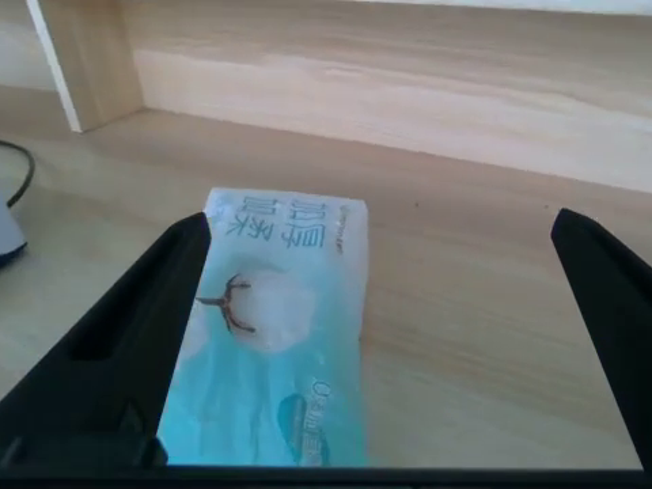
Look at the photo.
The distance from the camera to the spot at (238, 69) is 51 cm.
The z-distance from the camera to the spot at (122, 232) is 36 cm.
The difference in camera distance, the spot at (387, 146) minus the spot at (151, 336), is 38 cm.
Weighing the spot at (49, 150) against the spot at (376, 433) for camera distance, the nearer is the spot at (376, 433).
